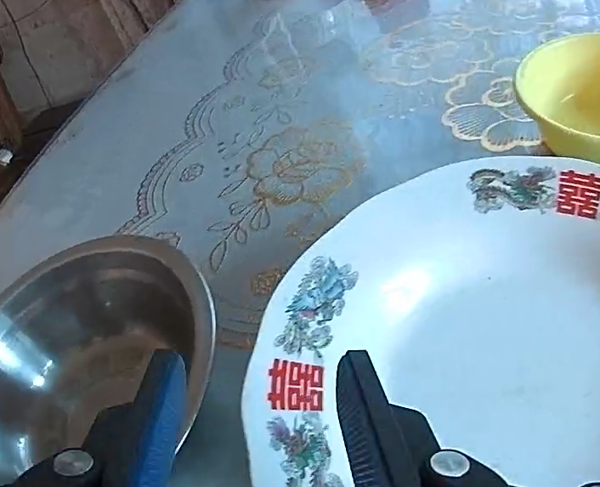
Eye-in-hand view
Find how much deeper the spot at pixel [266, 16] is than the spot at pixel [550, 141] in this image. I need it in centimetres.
The offset in depth of the spot at pixel [266, 16] relative to the spot at pixel [550, 141] is 31.4 centimeters.
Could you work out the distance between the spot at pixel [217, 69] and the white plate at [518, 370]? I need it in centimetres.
The straight-line distance between the spot at pixel [217, 69] and the white plate at [518, 370] is 43.8 centimeters.
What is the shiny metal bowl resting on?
The metal bowl is resting on a table covered with a floral-patterned surface.
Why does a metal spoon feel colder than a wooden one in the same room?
Metal conducts heat away from your hand faster than wood does.
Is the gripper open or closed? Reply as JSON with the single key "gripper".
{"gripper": "open"}
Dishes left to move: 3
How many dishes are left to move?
3 dishes
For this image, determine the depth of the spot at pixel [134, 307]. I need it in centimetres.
The camera is separated from the spot at pixel [134, 307] by 27.5 centimeters.
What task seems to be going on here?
Handling dishes on a table
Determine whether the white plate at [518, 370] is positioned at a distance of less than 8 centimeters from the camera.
Nope.
